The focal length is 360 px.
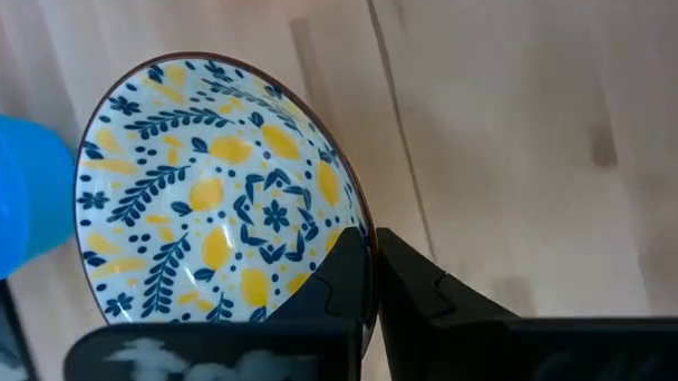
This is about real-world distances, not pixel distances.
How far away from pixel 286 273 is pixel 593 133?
0.144 metres

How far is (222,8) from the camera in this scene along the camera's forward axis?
20.4 centimetres

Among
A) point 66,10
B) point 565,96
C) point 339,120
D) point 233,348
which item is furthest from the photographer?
point 66,10

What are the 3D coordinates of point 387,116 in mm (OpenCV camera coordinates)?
(24, -37, 183)

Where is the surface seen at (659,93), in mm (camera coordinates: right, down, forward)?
(129, -39, 144)

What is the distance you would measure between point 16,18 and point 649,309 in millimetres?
423

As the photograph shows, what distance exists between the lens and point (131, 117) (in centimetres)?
12.8

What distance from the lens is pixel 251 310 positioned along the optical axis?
15.3 cm

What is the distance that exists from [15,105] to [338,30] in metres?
0.265

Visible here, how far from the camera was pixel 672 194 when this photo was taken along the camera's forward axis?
148mm

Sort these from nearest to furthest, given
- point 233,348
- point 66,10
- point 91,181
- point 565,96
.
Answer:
point 233,348 < point 91,181 < point 565,96 < point 66,10

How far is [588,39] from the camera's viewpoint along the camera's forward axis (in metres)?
0.149

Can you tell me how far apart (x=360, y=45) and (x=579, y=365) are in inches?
6.81

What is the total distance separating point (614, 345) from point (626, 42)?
6.40 inches

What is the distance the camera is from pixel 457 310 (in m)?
0.061

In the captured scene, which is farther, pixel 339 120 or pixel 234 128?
pixel 339 120

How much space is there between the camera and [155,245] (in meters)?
0.151

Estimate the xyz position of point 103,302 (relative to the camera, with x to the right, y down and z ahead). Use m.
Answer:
(-0.090, 0.043, 0.138)

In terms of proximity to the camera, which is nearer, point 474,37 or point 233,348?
point 233,348

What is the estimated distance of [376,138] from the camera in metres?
0.186

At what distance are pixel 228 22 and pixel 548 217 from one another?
0.643 ft

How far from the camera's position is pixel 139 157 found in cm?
13.9

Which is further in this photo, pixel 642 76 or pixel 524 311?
pixel 524 311
